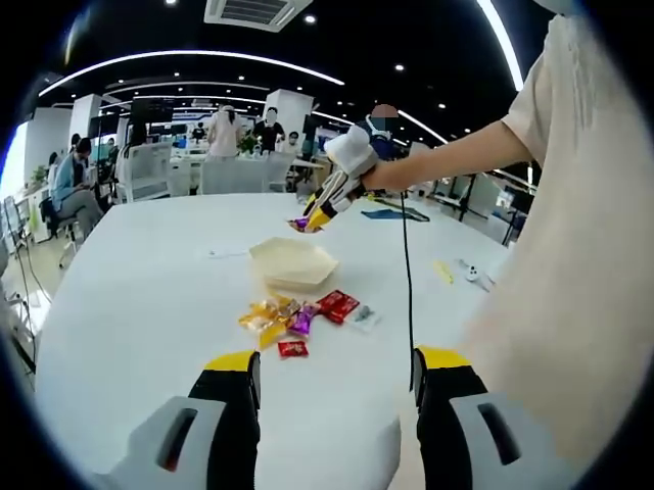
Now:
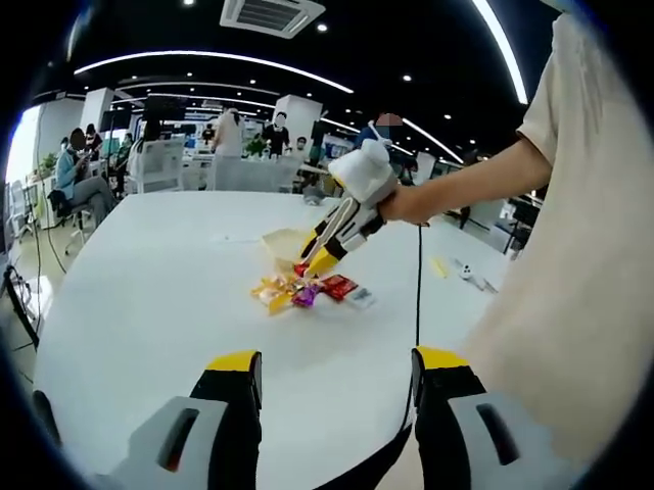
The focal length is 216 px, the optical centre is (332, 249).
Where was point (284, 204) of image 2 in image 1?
[276, 206]
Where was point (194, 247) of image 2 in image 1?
[178, 266]
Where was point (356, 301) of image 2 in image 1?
[357, 323]
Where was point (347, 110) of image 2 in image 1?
[339, 102]
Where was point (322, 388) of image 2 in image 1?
[324, 432]
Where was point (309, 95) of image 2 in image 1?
[299, 89]
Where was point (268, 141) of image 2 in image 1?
[259, 137]
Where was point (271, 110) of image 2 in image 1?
[261, 106]
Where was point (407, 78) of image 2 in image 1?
[399, 67]
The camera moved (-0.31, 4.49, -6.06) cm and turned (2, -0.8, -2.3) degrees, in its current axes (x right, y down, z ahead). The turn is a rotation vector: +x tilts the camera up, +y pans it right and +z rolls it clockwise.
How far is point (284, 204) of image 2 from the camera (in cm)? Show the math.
Match in image 1: (276, 206)
Lens distortion: small
Without the rotation = (276, 206) rotated by (-2, 0.8, 2.3) degrees = (281, 212)
Parallax in y = 212 - 204 = 8 px, too small to triangulate
Depth ≈ 100.0 cm
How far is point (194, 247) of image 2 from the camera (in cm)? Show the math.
Match in image 1: (178, 266)
Lens distortion: too large to triangulate
Depth ≈ 47.9 cm
